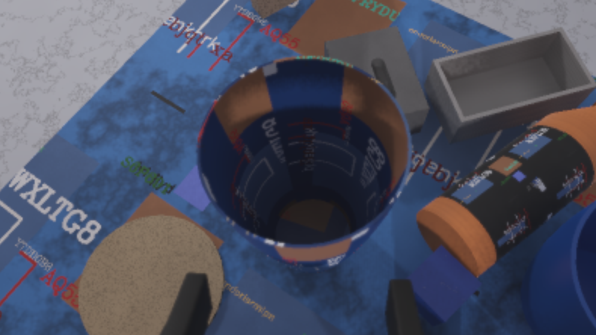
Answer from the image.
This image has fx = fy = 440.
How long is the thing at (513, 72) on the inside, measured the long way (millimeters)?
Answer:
99
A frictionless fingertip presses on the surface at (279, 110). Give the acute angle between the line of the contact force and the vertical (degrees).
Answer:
84
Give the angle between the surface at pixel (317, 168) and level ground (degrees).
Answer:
81
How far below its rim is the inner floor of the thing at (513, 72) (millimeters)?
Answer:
30
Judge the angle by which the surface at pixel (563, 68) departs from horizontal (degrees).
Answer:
90
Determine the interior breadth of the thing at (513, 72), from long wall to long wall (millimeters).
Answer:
50
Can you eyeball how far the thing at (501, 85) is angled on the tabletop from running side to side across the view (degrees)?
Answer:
15
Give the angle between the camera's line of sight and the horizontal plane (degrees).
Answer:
64
